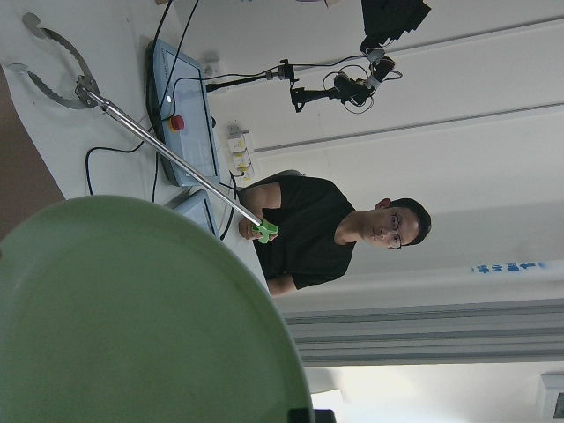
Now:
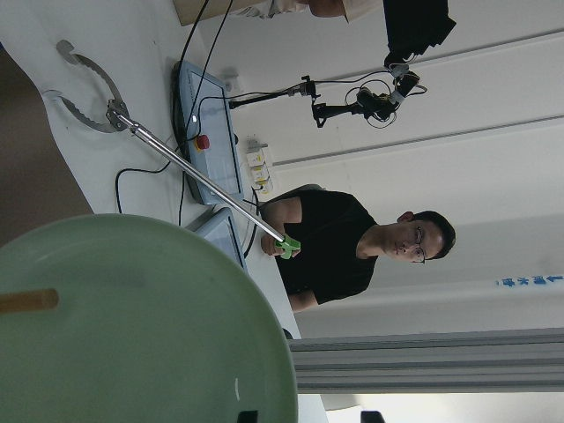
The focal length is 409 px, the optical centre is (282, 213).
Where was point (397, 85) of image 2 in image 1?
[373, 69]
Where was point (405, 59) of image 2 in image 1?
[381, 44]
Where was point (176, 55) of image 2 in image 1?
[150, 33]
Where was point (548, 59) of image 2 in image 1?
[525, 49]
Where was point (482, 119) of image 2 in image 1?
[460, 108]
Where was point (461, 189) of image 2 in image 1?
[439, 177]
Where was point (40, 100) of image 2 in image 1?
[2, 73]
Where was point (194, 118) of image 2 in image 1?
[168, 98]
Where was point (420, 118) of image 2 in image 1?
[400, 106]
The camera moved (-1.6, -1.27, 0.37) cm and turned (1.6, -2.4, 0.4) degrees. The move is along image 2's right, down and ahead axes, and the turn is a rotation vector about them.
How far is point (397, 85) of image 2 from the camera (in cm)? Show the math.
Same point in image 1: (373, 69)
Lens distortion: small
With the camera's turn undone = (373, 69) rotated by (-1.6, 2.4, -0.4) degrees = (389, 80)
Parallax in x = 389 - 397 = -8 px, too small to triangulate
Depth by eye: about 93.3 cm
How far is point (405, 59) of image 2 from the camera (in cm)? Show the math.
Same point in image 1: (381, 44)
Lens distortion: small
With the camera's turn undone = (381, 44) rotated by (-1.6, 2.4, -0.4) degrees = (397, 55)
Parallax in x = 397 - 405 = -8 px, too small to triangulate
Depth by eye: about 89.7 cm
